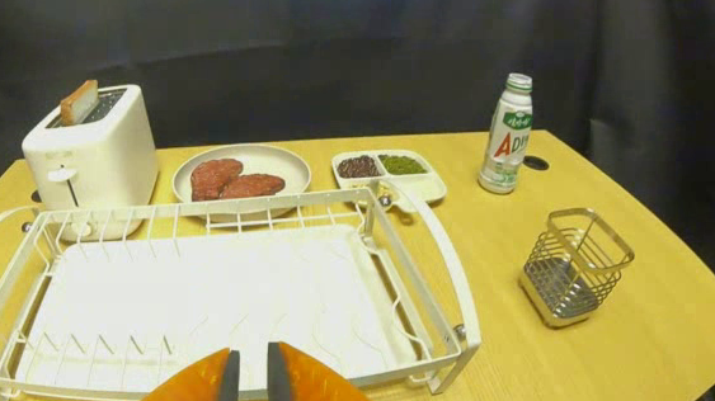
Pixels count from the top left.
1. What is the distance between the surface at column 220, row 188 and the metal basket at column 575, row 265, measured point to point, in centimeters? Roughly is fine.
47cm
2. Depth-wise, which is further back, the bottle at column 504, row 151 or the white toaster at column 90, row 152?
the bottle
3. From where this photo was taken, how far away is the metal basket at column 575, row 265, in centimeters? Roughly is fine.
38cm
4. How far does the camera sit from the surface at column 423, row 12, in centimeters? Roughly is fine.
80cm
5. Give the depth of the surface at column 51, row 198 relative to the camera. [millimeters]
378mm
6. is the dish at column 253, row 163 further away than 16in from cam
yes
